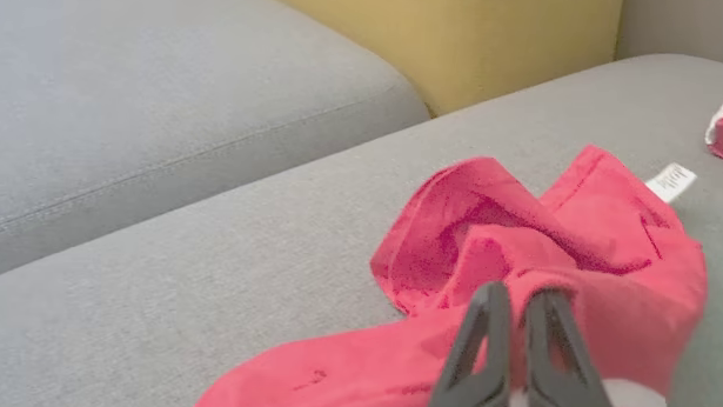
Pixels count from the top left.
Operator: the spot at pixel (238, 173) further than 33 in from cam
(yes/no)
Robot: no
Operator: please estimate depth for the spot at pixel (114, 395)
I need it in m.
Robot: I'd say 0.327 m.
